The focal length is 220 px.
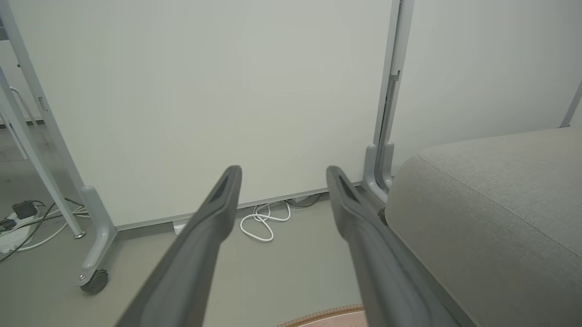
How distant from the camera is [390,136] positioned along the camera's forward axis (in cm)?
85.9

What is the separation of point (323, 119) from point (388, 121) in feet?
0.860

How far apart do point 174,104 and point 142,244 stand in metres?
0.508

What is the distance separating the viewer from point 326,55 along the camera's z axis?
66.6 cm

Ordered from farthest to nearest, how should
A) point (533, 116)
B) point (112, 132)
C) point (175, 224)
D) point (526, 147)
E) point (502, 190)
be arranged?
point (533, 116) → point (175, 224) → point (112, 132) → point (526, 147) → point (502, 190)

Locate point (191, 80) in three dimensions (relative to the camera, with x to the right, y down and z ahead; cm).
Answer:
(-27.2, -21.1, 60.1)

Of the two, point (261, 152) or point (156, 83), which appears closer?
point (156, 83)

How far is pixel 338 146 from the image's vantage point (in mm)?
815

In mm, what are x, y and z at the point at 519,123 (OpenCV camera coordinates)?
(1086, -162, 1006)

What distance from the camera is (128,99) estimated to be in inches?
22.88

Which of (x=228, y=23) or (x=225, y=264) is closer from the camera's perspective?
(x=228, y=23)

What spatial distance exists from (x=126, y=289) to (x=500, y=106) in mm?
1537

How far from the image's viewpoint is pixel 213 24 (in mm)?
560

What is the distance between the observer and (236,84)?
0.636 metres

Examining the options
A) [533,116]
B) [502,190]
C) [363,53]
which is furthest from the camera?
[533,116]

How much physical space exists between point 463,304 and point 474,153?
32.1 centimetres

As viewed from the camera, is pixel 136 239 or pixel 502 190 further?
pixel 136 239

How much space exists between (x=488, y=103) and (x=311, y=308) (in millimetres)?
1052

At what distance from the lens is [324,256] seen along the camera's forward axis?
2.261 ft

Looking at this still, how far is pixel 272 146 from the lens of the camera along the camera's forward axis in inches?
29.43

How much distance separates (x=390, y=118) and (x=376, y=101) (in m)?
0.097

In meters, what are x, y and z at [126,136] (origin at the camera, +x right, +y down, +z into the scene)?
(-0.468, -0.059, 0.619)

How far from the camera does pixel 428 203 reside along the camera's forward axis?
484mm
